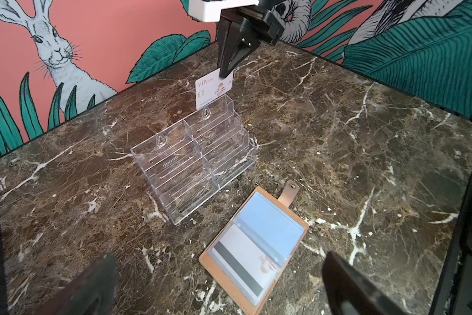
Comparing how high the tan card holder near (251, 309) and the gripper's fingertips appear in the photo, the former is lower.
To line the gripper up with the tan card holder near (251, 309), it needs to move 4.9 cm to the right.
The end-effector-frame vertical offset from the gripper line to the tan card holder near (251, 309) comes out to 22.9 cm down.
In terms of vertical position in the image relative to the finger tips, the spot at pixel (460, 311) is further down.
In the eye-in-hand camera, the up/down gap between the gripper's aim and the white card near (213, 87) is 0.7 cm up.
